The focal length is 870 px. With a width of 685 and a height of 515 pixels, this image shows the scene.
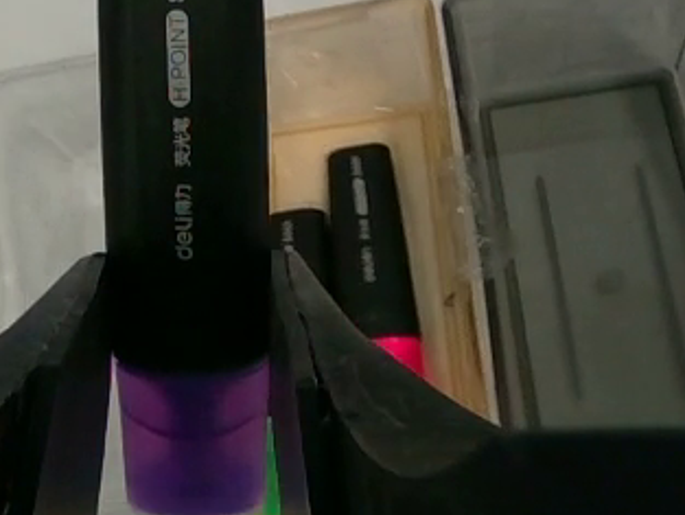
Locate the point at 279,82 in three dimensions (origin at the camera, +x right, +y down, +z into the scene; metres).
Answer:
(-0.023, -0.062, 0.305)

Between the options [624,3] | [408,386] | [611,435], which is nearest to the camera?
[611,435]

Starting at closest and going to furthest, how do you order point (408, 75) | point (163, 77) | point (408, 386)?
point (408, 386)
point (163, 77)
point (408, 75)

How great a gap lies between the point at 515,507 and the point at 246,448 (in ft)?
0.36

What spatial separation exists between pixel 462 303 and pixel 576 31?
0.10 m

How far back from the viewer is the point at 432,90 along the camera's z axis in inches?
12.41

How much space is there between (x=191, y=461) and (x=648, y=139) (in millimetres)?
225

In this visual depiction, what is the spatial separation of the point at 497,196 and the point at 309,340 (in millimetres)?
217

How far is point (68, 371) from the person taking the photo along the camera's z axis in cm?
9.3

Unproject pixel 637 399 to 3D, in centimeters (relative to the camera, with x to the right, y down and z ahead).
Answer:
(8.8, 4.2, 28.3)

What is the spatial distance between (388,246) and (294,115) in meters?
0.07

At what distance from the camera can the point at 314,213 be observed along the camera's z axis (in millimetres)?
297

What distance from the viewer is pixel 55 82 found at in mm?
294

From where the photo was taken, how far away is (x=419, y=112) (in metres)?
0.33

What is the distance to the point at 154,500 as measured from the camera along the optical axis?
0.456 feet

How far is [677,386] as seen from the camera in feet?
0.92

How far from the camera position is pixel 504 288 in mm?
296

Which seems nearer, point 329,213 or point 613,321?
point 613,321

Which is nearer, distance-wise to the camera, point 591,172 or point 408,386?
point 408,386

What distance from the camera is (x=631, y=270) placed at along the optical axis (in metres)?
0.29

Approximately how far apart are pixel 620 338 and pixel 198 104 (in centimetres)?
20.2

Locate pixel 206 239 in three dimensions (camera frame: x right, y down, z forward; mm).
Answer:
(-20, -3, 129)

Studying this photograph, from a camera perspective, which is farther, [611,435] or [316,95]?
[316,95]
